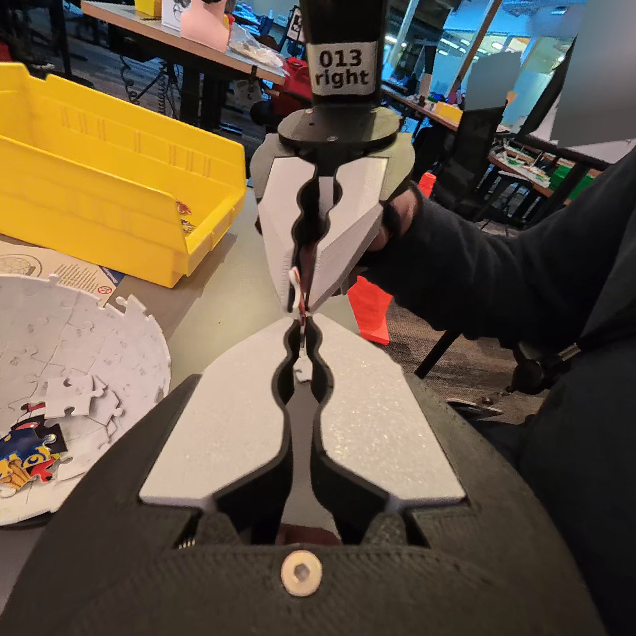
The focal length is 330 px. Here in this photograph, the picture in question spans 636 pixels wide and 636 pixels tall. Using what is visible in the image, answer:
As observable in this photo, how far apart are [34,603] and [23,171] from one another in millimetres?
341

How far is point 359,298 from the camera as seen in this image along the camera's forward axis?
5.030 ft

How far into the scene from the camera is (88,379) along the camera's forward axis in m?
0.206

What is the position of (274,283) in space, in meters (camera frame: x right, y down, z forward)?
(-0.020, -0.014, 0.146)

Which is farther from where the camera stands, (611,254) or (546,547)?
(611,254)

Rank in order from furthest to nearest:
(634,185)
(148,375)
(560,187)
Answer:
(560,187)
(634,185)
(148,375)

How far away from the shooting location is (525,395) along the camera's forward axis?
1.600 meters

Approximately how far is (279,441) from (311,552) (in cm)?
2.6

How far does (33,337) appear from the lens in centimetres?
19.5

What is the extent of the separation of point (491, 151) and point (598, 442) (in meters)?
2.991

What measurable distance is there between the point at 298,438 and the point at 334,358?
0.177 meters

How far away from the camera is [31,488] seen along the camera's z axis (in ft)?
0.528

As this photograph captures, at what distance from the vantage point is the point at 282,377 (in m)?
0.095

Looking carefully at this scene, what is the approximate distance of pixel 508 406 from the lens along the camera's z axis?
1502 mm

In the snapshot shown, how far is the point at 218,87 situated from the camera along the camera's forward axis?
2161 mm

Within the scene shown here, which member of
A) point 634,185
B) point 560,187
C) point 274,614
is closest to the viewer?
point 274,614

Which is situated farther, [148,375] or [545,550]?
[148,375]

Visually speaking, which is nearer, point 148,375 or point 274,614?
point 274,614

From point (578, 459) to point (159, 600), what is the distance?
0.285 metres

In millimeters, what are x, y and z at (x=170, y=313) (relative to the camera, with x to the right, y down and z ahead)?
(-144, -2, 312)

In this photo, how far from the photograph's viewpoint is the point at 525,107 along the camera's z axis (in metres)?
4.808

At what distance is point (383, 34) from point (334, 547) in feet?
0.767

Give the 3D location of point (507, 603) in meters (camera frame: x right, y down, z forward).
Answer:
(0.026, 0.040, 0.044)
